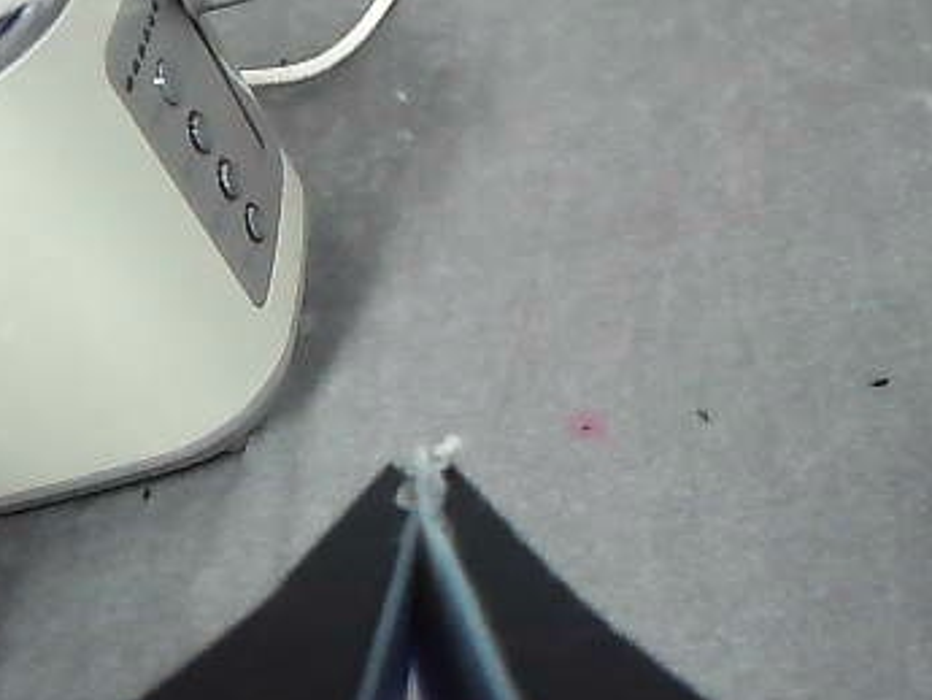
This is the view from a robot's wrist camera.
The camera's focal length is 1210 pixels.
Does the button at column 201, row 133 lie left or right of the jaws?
left

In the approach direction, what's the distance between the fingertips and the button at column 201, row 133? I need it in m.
about 0.253 meters

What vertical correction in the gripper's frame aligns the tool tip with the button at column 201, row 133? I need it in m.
0.031 meters down

